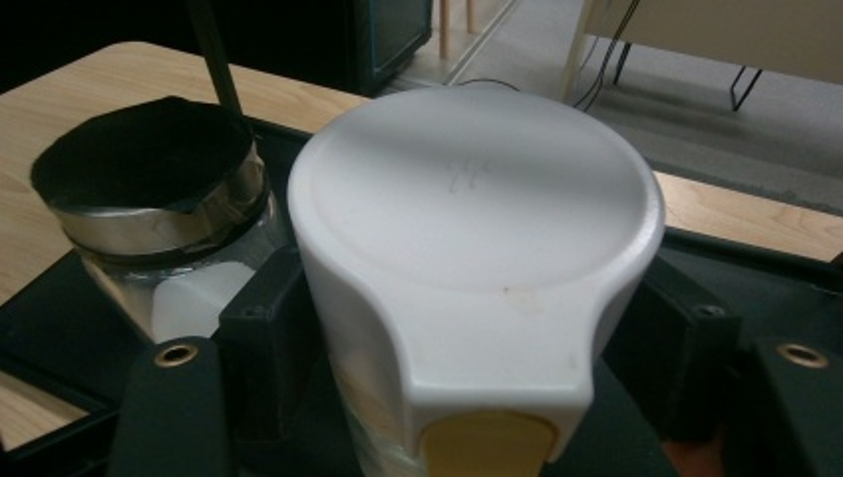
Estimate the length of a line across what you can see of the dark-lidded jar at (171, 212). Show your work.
Actual size: about 5.5 cm
Edge pixels: (87, 266), (258, 157)
Apparent size = sqrt((258 - 87)^2 + (266 - 157)^2) = 203 px
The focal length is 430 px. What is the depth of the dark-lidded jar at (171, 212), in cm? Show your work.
Depth = focal length * actual size / apparent size = 430 * 5.5 / 203 = 11.7 cm
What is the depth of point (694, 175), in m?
1.37
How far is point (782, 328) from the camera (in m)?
0.21
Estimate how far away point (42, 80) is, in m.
0.36
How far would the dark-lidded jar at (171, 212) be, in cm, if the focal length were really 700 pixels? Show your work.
Depth = focal length * actual size / apparent size = 700 * 5.5 / 203 = 19.0 cm
